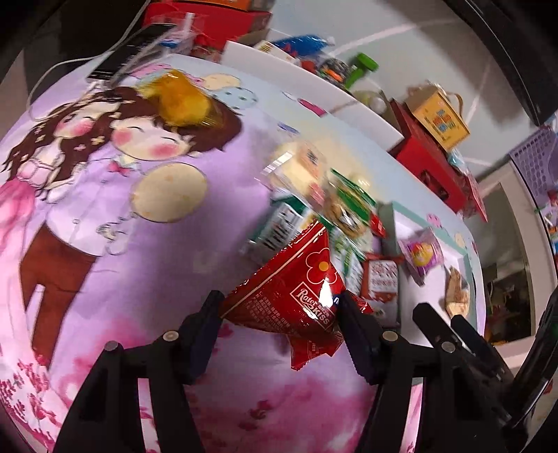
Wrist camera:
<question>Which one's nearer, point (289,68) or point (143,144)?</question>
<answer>point (143,144)</answer>
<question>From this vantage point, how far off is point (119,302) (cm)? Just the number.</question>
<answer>12.0</answer>
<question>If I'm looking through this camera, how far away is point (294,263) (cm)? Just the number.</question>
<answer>10.3</answer>
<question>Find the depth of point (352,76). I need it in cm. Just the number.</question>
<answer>47.6</answer>
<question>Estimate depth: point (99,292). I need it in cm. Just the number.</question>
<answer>11.5</answer>
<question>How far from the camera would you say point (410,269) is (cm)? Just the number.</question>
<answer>24.2</answer>
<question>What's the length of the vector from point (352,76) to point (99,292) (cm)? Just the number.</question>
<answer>73.1</answer>
